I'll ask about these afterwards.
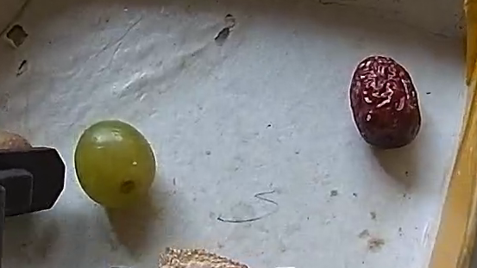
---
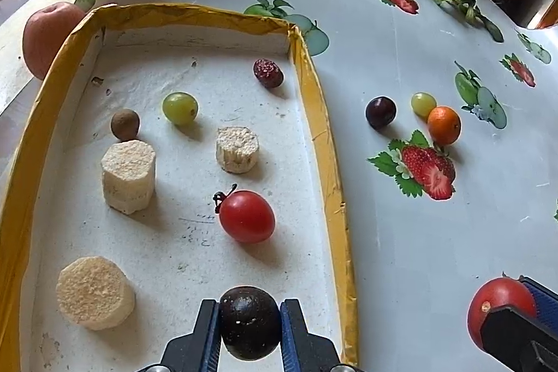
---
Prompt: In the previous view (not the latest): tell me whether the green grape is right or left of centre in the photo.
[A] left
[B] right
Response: [A]

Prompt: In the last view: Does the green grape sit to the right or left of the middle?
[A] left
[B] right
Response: [B]

